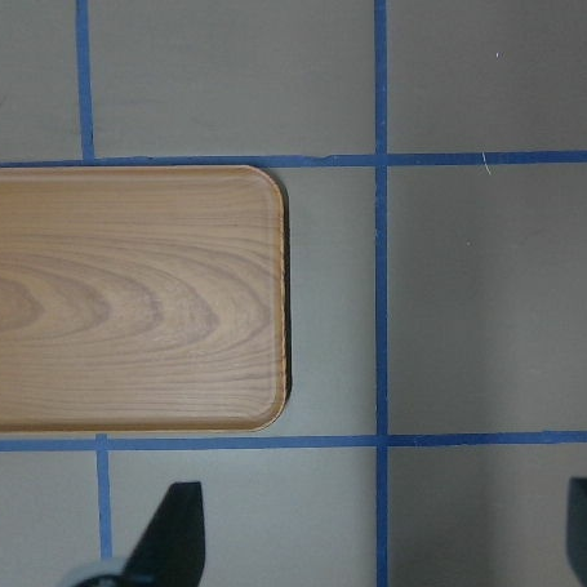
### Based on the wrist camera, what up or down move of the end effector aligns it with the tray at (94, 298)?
up 0.3 centimetres

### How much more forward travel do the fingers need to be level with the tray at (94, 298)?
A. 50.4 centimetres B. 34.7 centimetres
B. 34.7 centimetres

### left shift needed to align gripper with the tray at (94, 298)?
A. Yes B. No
A. Yes

